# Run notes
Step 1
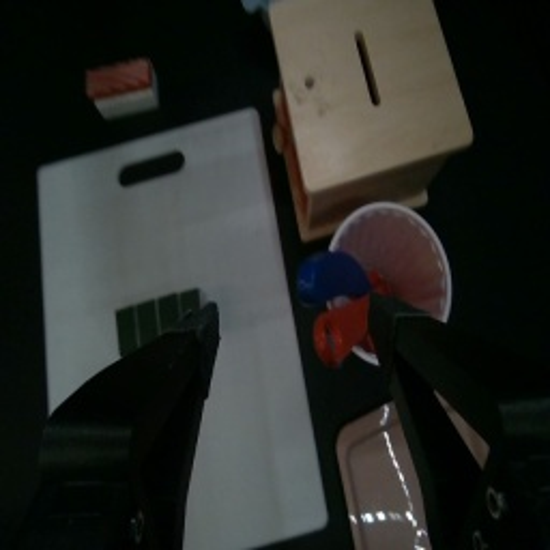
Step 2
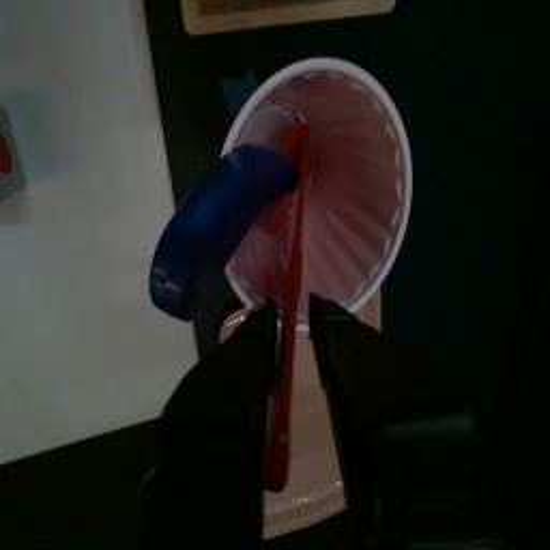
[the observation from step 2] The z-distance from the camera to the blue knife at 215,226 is 5 inches.
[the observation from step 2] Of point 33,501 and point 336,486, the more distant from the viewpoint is point 336,486.
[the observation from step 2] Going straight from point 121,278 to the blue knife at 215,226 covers 7 inches.
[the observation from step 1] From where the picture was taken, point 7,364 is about 15 inches away.
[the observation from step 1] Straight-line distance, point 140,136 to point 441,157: 14 inches.
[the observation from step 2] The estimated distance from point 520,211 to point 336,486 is 12 inches.
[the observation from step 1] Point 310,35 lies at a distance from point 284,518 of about 14 inches.
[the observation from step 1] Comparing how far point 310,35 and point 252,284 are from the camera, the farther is point 252,284.
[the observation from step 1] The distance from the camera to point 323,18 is 13 inches.
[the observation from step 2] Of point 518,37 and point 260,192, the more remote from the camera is point 518,37.
